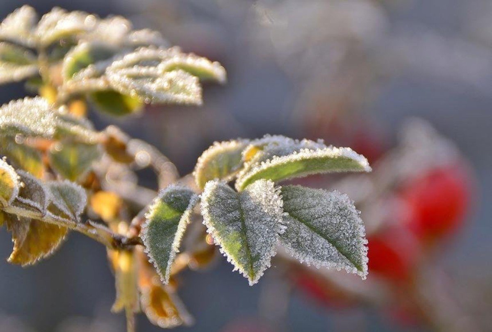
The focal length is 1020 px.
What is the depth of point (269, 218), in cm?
16.5
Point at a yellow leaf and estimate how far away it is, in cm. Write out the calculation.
Pixel: (159, 297)
Endpoints: (135, 249), (175, 326)
Size in the image = √((175 − 135)² + (326 − 249)²) = 87 px
True size ≈ 1.8 cm
Distance from the camera = focal length × true size / size in the image = 1020 × 1.8 / 87 = 21.1 cm
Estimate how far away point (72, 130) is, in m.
0.191
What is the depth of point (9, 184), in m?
0.172
